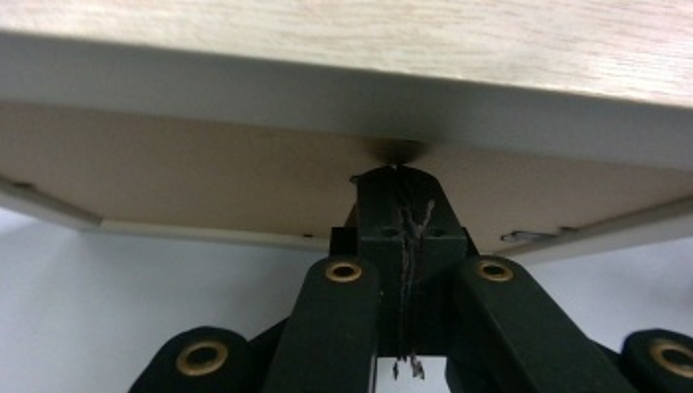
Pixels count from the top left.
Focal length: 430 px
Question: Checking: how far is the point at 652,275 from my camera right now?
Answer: 0.260 meters.

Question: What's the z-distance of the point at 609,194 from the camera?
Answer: 0.139 meters.

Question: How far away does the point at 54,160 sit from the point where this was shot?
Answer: 0.140 meters.

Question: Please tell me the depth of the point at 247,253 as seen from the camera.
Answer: 0.243 meters.

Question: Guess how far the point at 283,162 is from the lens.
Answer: 0.124 meters.

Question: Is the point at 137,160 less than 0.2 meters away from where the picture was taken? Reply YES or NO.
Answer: YES.

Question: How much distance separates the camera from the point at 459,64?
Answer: 0.060 meters.

